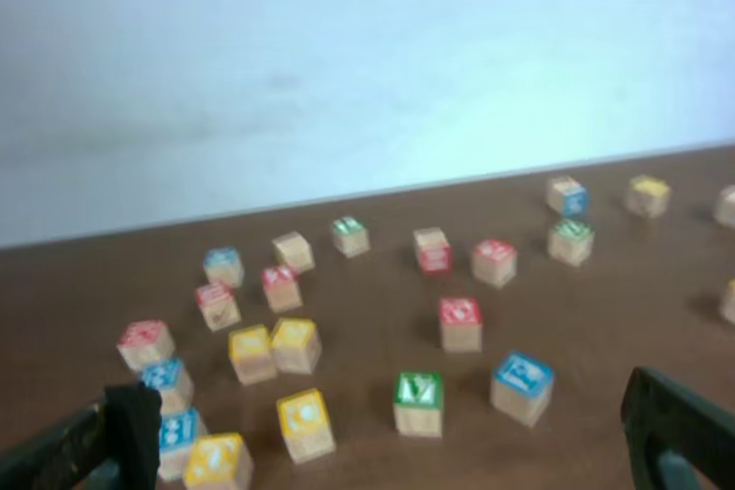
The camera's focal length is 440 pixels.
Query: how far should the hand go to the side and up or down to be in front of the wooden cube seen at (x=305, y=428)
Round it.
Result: Left 2 inches; down 7 inches.
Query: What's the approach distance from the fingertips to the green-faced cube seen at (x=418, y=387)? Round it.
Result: About 6 inches.
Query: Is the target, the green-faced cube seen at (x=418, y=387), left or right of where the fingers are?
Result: Right.
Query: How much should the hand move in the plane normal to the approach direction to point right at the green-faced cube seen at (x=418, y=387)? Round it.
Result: Right 1 inch; down 6 inches.
